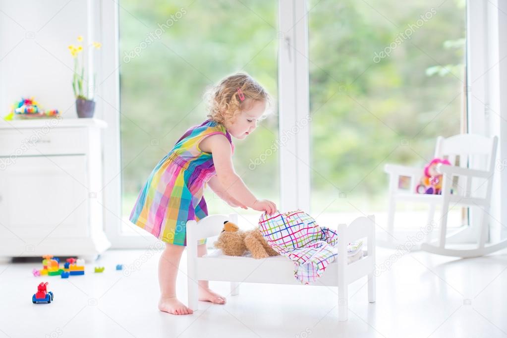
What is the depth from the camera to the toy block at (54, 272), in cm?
488.7
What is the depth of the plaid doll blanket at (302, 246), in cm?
415.1
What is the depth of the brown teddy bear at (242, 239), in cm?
422.8
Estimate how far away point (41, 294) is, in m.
4.367
